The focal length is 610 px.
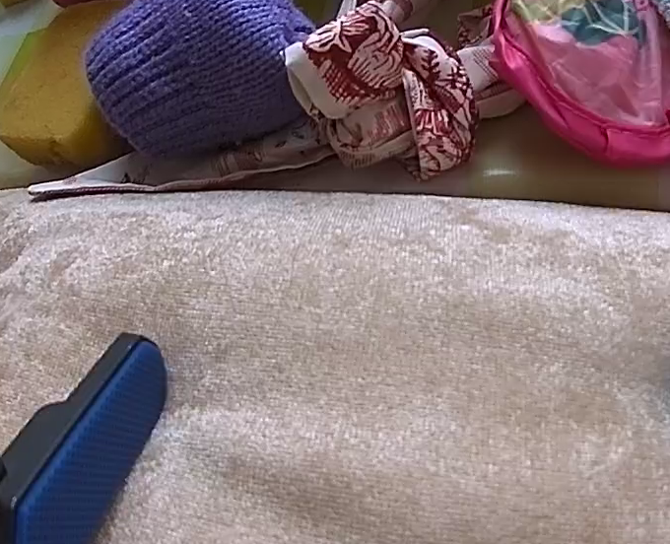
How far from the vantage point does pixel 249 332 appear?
0.119 metres

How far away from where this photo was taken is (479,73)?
163 millimetres

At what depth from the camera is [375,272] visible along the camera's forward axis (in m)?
0.124

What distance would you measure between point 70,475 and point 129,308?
0.049 metres

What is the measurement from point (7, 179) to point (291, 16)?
15.2cm

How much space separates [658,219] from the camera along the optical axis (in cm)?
13.4

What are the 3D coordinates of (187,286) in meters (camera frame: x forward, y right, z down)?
(0.127, -0.031, 0.004)

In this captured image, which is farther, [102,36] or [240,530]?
[102,36]

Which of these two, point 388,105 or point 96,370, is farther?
point 388,105

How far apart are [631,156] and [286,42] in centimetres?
9.7

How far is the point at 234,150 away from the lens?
0.608ft

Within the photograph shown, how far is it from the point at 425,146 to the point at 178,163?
80 millimetres

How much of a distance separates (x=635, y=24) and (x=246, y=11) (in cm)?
10.7

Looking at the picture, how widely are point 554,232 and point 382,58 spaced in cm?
5.9

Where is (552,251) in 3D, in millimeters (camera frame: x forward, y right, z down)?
(125, 46, -4)

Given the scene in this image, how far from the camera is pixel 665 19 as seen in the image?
14.5 cm

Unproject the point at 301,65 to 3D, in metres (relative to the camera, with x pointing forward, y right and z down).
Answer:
(0.143, -0.009, -0.050)

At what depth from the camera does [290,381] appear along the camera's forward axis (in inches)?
4.42

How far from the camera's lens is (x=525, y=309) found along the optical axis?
0.116 meters

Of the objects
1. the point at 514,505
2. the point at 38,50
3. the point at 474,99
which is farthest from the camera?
the point at 38,50

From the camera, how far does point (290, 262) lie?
128mm

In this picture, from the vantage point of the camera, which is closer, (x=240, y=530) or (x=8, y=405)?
(x=240, y=530)

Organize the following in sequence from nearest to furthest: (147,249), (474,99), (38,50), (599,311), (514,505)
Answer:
(514,505)
(599,311)
(147,249)
(474,99)
(38,50)
